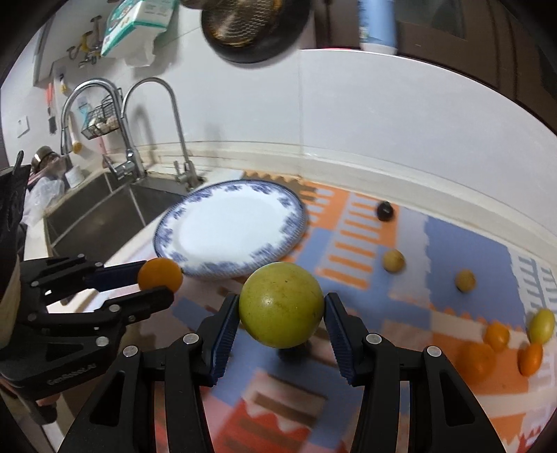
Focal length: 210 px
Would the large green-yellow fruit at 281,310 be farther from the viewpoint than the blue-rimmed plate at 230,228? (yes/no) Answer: No.
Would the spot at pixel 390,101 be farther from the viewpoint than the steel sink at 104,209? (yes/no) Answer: No.
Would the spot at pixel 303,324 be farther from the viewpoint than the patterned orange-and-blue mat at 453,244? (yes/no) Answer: No.
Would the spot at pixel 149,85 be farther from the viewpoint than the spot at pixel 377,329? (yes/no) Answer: Yes.
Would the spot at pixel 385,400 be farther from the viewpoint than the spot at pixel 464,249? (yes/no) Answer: No.
